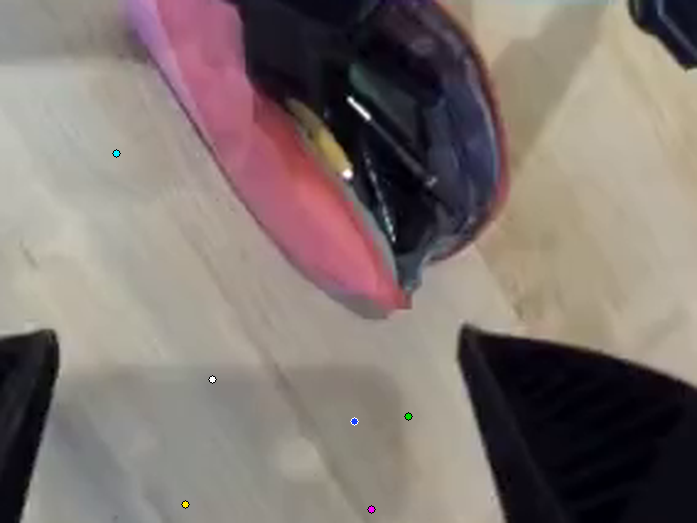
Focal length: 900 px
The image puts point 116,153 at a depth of forty-seven centimetres.
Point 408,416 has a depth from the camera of fifty centimetres.
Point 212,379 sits forty-seven centimetres from the camera.
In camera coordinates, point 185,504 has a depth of forty-seven centimetres.
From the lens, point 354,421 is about forty-nine centimetres away.
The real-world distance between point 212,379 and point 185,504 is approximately seven centimetres.
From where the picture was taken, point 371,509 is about forty-nine centimetres away.
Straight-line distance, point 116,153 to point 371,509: twenty-four centimetres.
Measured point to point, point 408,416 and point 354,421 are three centimetres apart.
